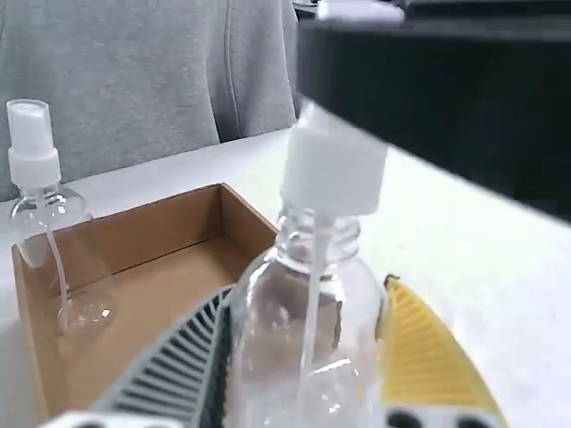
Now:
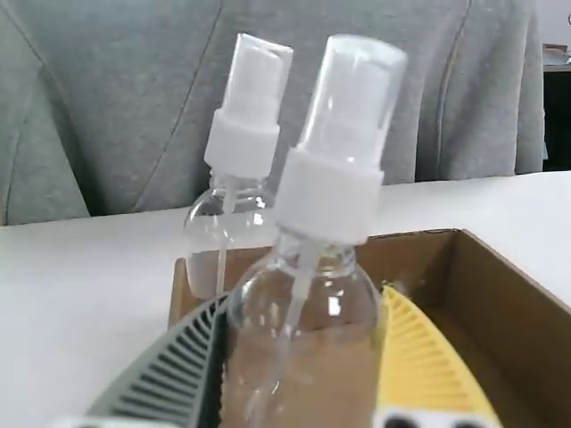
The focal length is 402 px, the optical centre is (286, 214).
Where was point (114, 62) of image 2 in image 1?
out of view
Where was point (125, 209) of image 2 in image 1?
out of view
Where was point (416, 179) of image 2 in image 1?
[220, 140]
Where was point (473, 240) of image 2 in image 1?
[226, 189]
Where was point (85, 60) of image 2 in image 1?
out of view
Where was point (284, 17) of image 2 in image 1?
[68, 25]
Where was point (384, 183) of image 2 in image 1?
[195, 148]
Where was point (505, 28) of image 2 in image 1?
[262, 13]
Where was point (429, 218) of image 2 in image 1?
[228, 172]
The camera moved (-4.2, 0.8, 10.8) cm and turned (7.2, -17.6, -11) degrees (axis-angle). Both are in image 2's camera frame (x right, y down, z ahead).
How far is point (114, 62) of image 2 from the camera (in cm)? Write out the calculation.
Same point in image 1: out of view, so can't triangulate
Depth by eye ≈ 32.4 cm
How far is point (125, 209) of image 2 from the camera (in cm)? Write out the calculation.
Same point in image 1: out of view, so can't triangulate
Depth by eye ≈ 37.3 cm
